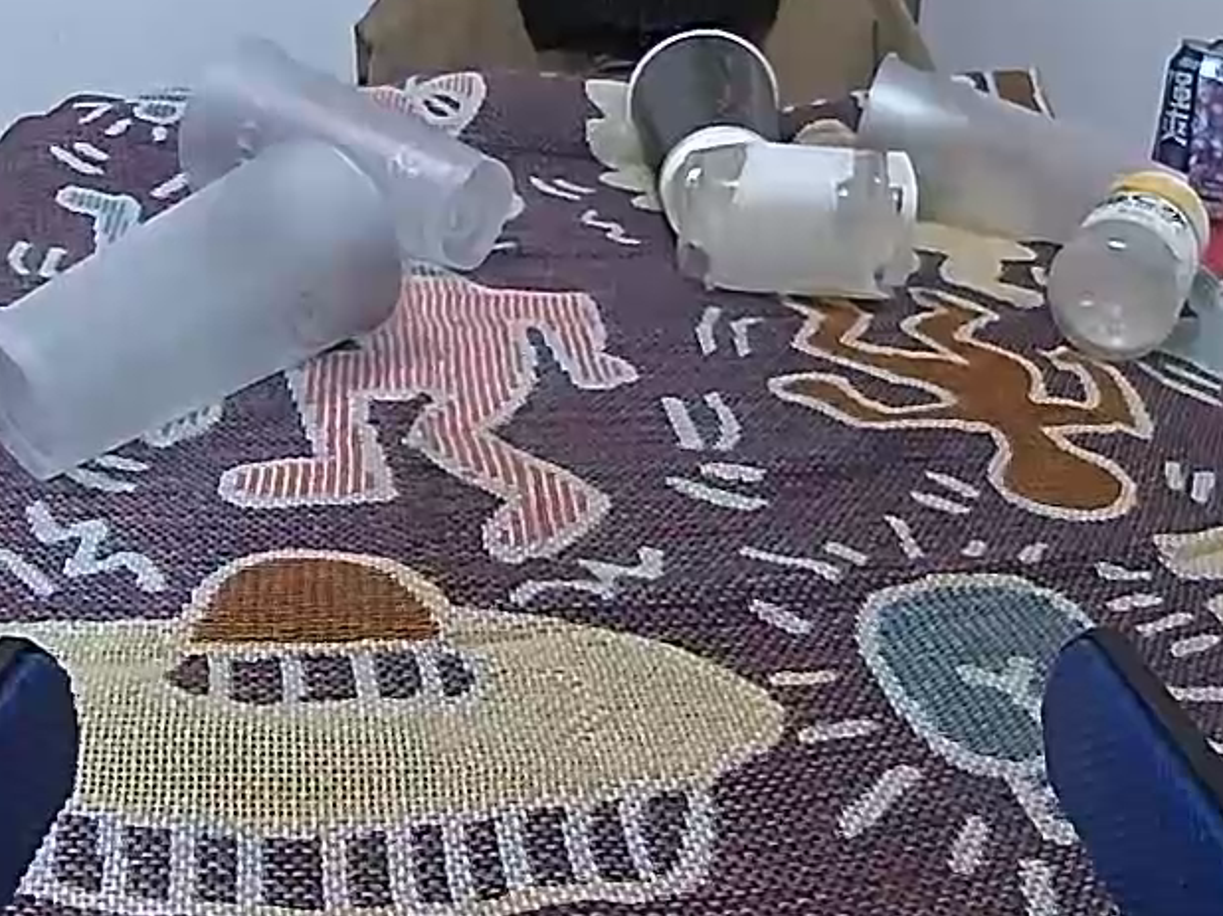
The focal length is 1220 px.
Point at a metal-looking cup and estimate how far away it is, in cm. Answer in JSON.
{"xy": [703, 84], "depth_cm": 65.3}
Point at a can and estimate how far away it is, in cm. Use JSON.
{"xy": [1202, 115], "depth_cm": 70.7}
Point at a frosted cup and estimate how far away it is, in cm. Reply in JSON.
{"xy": [179, 303], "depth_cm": 40.4}
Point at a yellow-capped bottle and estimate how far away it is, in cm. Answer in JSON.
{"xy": [1127, 260], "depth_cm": 50.1}
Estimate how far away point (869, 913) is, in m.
0.243
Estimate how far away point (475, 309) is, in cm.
52.7
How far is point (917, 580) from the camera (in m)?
0.359
